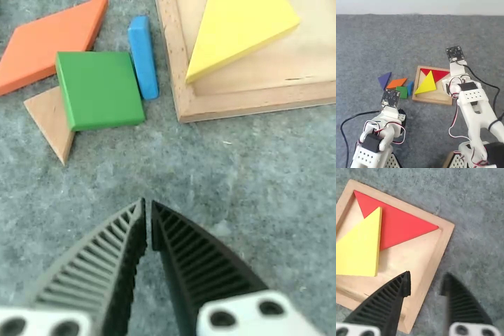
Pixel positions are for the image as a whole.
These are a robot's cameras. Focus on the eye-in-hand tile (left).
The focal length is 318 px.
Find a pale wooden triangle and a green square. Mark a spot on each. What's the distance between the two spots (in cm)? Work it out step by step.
Pale wooden triangle: at (53, 122), depth ≈ 15.3 cm
Green square: at (99, 90), depth ≈ 15.2 cm
Offset across the image ≈ 2.7 cm
Depth offset = 15.3 − 15.2 = 0.1 cm
Total distance = √(offset across the image² + depth offset²) = √(2.7² + 0.1²) = 2.7 cm
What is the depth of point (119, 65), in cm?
15.7
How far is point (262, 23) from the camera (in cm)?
16.8
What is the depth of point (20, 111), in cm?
15.6
